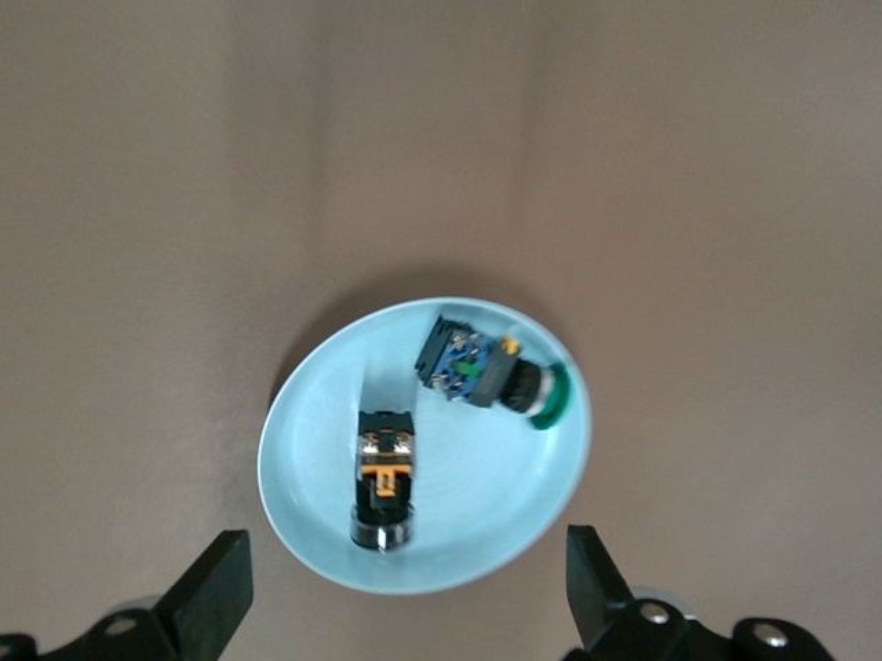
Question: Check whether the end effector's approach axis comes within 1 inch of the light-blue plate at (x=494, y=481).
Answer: Nope

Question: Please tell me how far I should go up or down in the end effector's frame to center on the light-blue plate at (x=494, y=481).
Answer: 1.7 inches down

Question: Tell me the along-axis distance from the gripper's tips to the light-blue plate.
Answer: 6.6 inches

